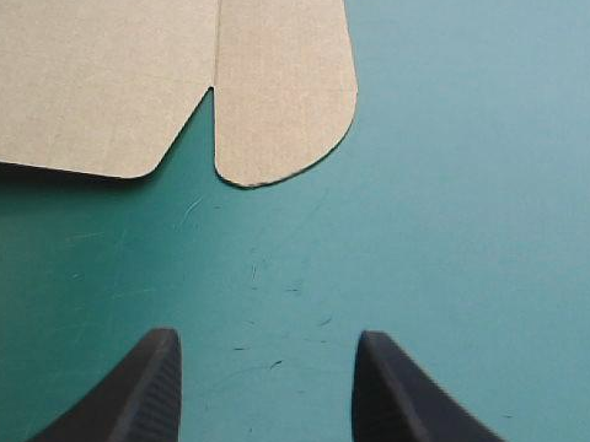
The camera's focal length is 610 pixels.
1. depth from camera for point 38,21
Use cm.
41.7 centimeters
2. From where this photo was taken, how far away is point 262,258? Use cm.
32.0 centimeters
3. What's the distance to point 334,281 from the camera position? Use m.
0.314 meters
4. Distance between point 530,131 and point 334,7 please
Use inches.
7.2 inches
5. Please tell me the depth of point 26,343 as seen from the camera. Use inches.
11.0 inches
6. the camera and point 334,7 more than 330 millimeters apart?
yes
